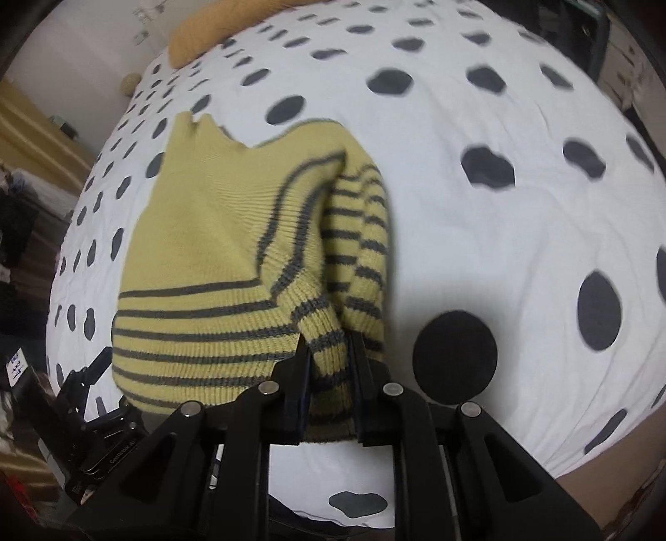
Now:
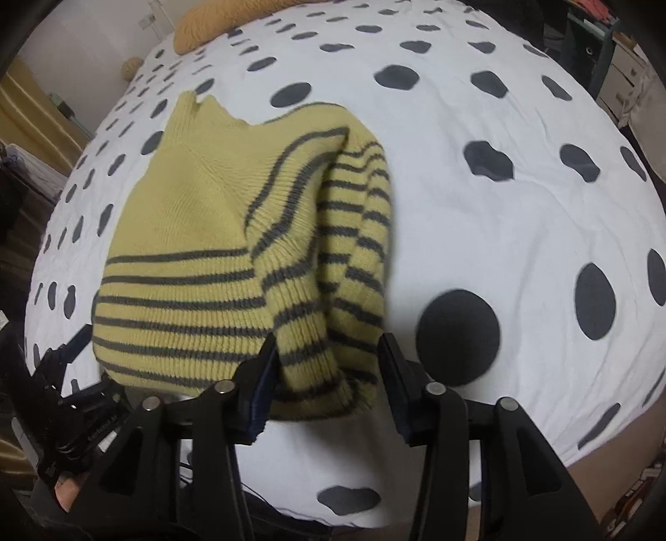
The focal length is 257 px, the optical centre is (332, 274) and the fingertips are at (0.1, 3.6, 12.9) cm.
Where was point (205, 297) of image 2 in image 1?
[216, 329]
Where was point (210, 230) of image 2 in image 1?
[215, 262]
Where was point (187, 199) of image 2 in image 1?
[192, 230]
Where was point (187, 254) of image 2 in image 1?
[196, 288]
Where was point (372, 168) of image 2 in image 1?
[368, 194]
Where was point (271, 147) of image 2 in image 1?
[270, 174]
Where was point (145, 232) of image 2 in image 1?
[153, 266]
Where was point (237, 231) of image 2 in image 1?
[242, 263]
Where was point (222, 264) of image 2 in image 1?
[229, 296]
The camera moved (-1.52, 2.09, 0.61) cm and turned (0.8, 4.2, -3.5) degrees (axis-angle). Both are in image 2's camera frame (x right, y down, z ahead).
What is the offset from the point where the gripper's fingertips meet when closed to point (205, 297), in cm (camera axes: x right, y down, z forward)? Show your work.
Same point in image 1: (216, 329)
Lens distortion: too large to triangulate
Depth by eye ≈ 14.0 cm
Right of the camera ≈ -7.6 cm
Down from the camera ≈ 1.3 cm
From the fingertips = (right, down, depth) - fingertips = (-7.6, 1.3, 14.0) - (0.1, 3.6, 12.9) = (-7.7, -2.3, 1.1) cm
Would closing now pinch that exact spot? no
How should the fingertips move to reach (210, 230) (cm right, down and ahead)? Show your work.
Same point in image 1: (215, 262)
Lens distortion: too large to triangulate
Depth by eye ≈ 15.2 cm
Right of the camera ≈ -7.9 cm
Down from the camera ≈ -2.9 cm
From the fingertips = (right, down, depth) - fingertips = (-7.9, -2.9, 15.2) - (0.1, 3.6, 12.9) = (-8.0, -6.5, 2.3) cm
Would closing now pinch that exact spot? no
